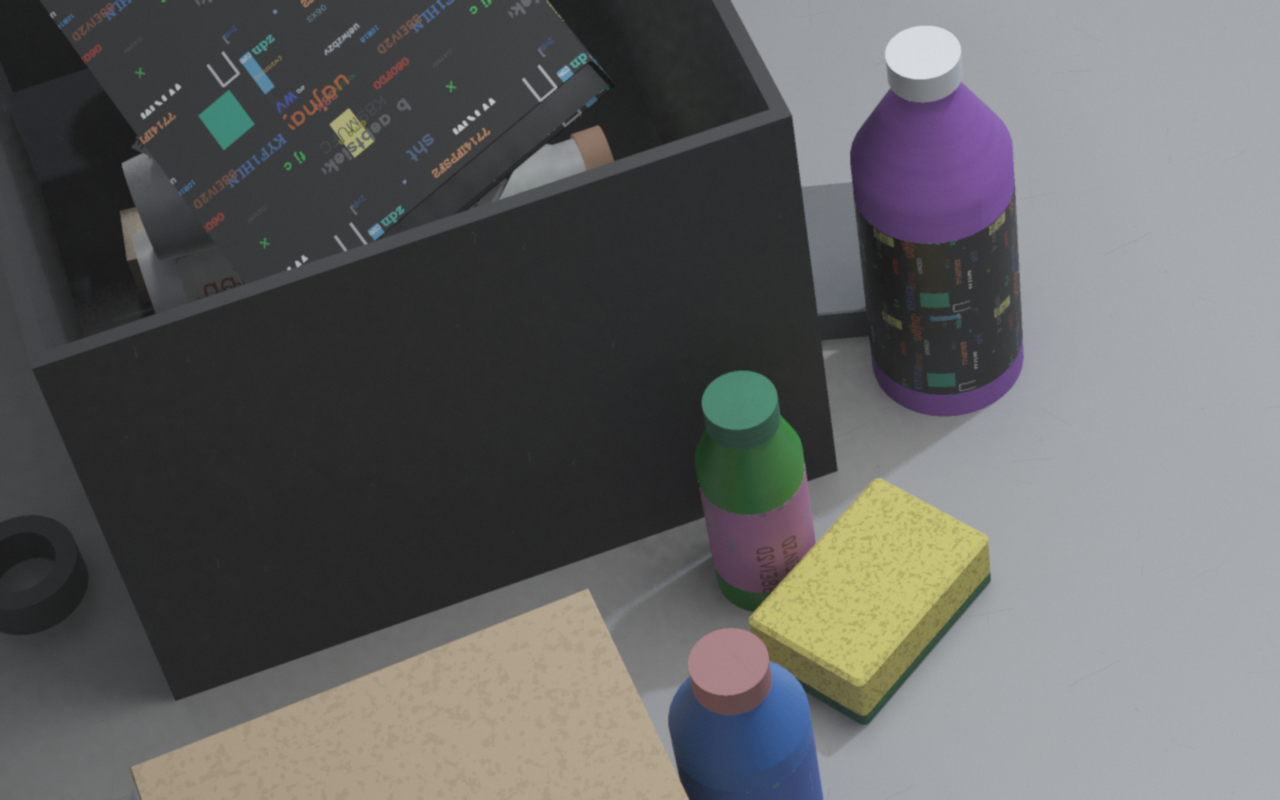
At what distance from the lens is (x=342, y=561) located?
4.243ft

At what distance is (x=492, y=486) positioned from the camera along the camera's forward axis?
4.231 ft

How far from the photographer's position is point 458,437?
1.26m

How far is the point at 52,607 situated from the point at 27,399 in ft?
0.44

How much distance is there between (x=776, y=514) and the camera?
126.5cm

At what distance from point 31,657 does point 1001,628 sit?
16.35 inches

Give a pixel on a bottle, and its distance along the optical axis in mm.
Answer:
(937,234), 1278 mm

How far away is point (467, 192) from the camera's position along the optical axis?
49.37 inches

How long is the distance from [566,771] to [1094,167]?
0.45m

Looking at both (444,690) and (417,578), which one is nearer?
(444,690)

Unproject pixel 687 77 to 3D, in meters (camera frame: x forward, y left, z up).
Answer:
(1.356, -0.021, 0.140)

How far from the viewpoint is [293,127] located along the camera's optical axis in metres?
1.26

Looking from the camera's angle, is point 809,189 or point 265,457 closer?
point 265,457

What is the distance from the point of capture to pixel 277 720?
1.19 metres

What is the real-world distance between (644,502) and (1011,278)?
0.18 m

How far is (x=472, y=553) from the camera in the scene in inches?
51.85

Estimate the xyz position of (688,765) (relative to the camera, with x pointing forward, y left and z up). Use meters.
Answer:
(1.178, -0.018, -0.137)

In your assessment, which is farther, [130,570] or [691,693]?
[130,570]
